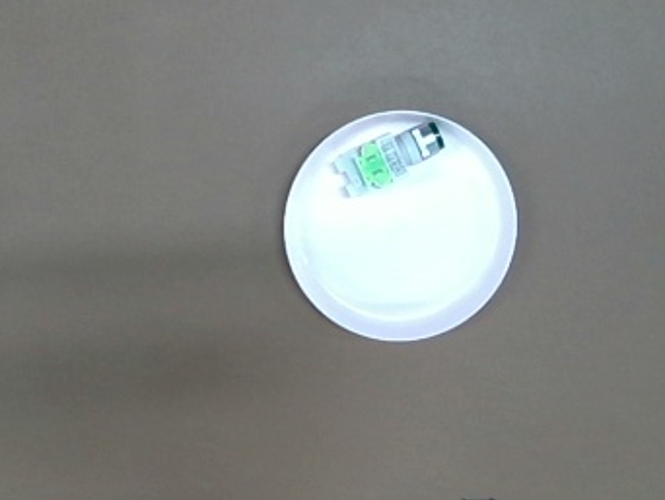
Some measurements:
Q: So how far away from us is the pink plate at x=409, y=261 in this picture? Tell me briefly.
A: I'd estimate 62.2 centimeters.
Q: Any idea how far the point at x=174, y=34 is from the pink plate at x=409, y=261? Tell me briefly.
A: Around 26.4 centimeters.
Q: How much is the distance from the point at x=90, y=230 to the point at x=199, y=407? Tell me briefly.
A: I'd say 17.5 centimeters.
Q: distance from camera to the point at x=345, y=296? Tell me briefly.
A: 62.4 centimeters.
